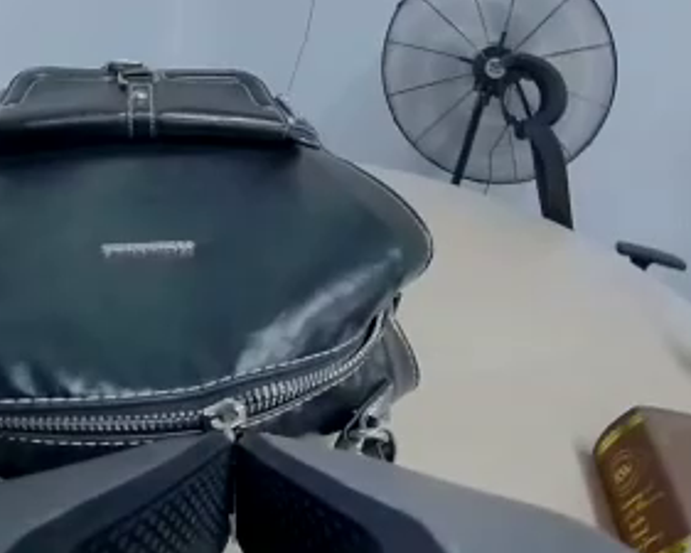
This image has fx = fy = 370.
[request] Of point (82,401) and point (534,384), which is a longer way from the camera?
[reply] point (534,384)
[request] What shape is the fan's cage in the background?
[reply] Round, like a disc
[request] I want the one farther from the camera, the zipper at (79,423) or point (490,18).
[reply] point (490,18)
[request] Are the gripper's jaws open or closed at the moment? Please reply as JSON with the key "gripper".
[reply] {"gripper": "closed"}
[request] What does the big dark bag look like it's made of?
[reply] It looks like shiny leather or imitation leather.
